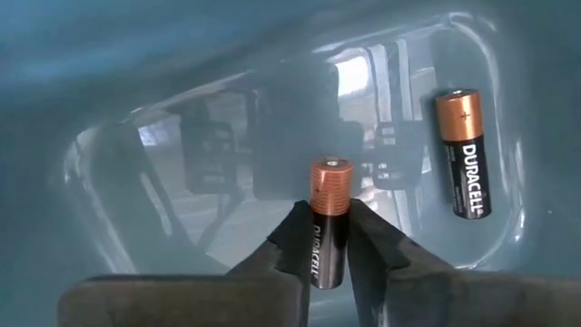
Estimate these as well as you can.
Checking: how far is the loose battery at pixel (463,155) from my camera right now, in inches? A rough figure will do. From where the picture was taken, the loose battery at pixel (463,155) is about 4 in away.
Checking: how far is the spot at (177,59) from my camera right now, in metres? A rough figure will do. Along the camera's viewing axis, the spot at (177,59) is 0.10 m out.
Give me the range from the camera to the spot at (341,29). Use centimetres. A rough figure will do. Relative to the camera, the spot at (341,29) sits at a depth of 10 cm.
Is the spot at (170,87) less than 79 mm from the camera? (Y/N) N
